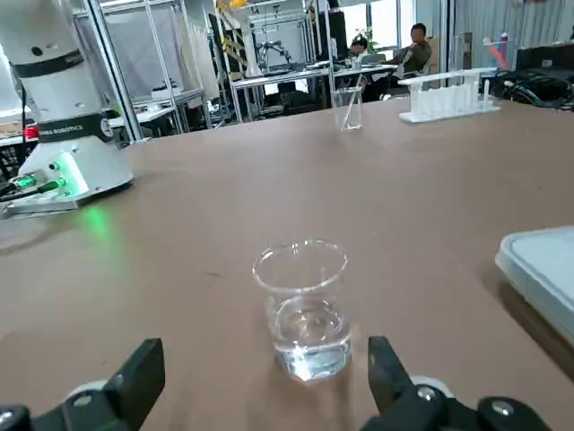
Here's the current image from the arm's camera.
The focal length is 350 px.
Q: Tell me the along-axis distance from the gripper's tips to the balance near (543,270).
(a) 0.072 metres
(b) 0.102 metres
A: (a)
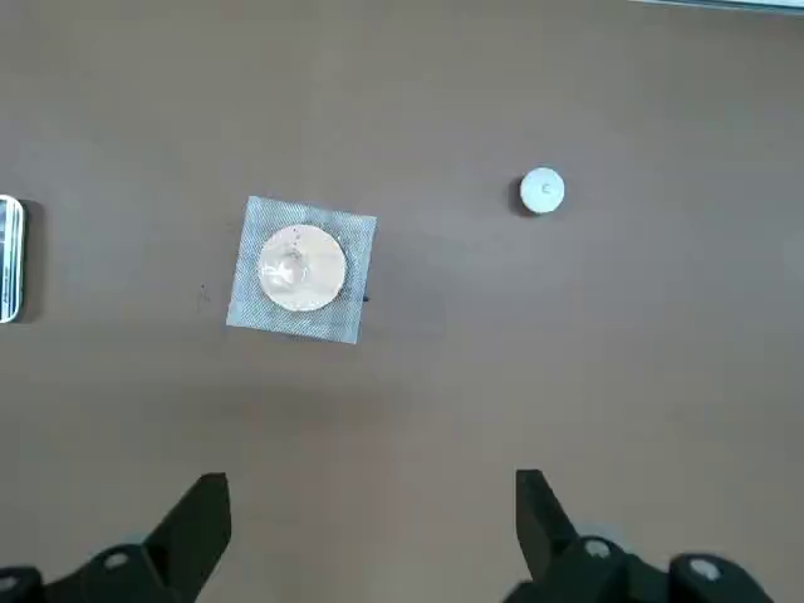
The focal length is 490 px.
Q: Tell me the along-axis distance from the gripper's tips to the white disc near (300,268).
(a) 0.170 metres
(b) 0.314 metres
A: (b)
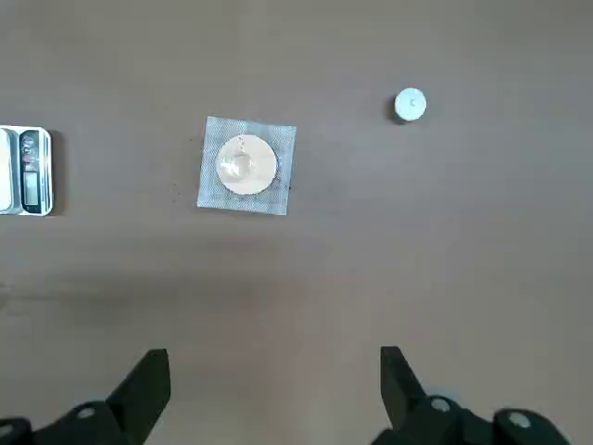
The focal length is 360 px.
Q: Tell me the along-axis distance from the gripper's tips to the white disc near (246,165).
(a) 0.355 metres
(b) 0.633 metres
A: (a)
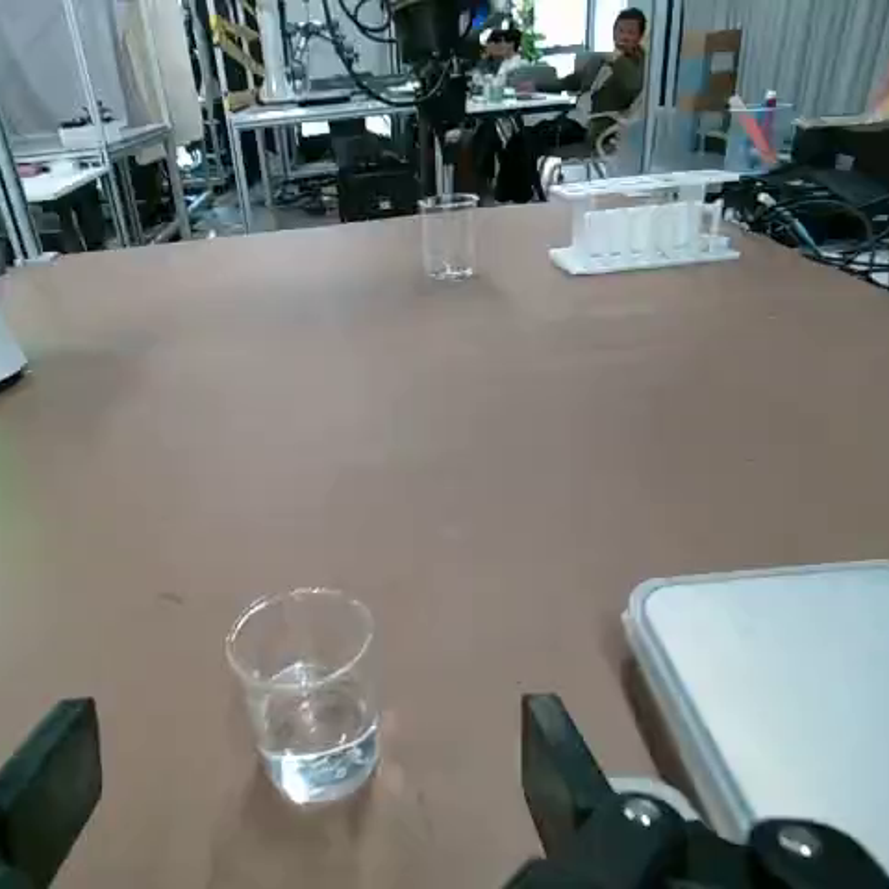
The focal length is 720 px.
Q: Tell me the along-axis distance from the gripper's tips to the balance near (808,676).
(a) 0.064 metres
(b) 0.126 metres
A: (b)
